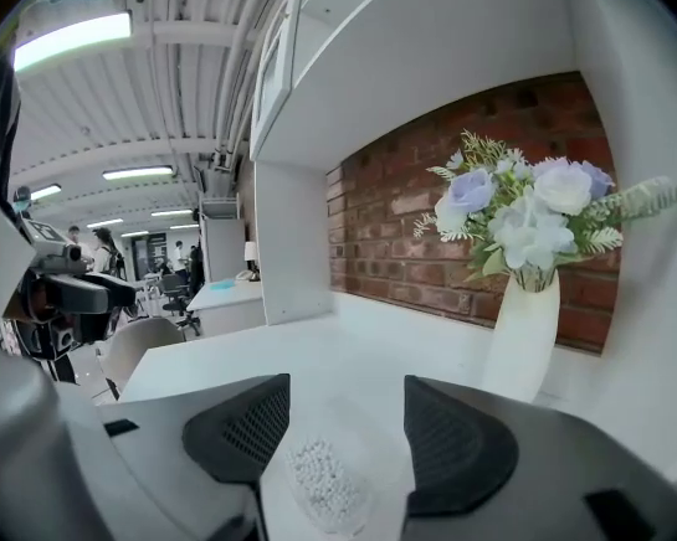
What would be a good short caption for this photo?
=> Gripper above a white desk in an office
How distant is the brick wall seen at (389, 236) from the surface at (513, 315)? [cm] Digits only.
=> 40.2
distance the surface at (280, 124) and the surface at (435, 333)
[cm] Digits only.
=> 56.0
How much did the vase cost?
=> I can't tell the vase's price from the photo.
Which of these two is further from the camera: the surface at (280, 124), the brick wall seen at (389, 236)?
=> brick wall seen at (389, 236)
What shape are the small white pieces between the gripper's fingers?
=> The small white pieces look round, like little beads.
